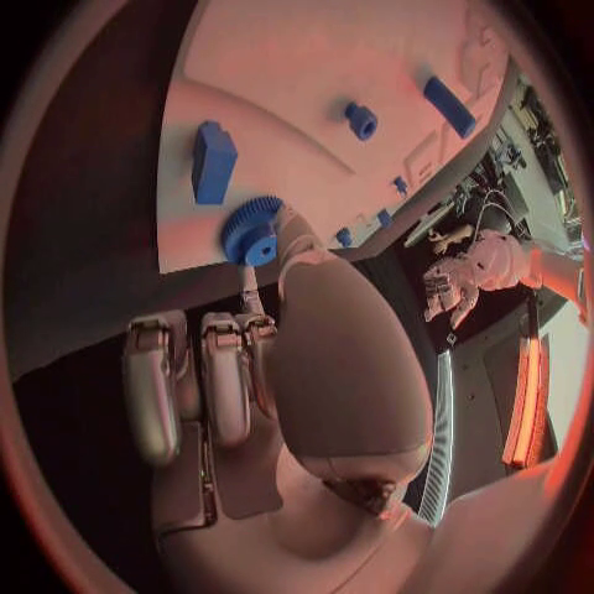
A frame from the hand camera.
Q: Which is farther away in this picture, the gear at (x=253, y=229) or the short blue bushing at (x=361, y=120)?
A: gear
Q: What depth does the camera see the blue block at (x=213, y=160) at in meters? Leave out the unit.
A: 0.048
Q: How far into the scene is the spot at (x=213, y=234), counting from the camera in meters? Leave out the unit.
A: 0.115
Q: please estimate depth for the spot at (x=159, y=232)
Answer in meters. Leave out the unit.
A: 0.083
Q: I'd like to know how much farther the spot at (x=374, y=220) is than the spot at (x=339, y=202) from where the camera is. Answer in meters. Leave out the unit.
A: 0.109
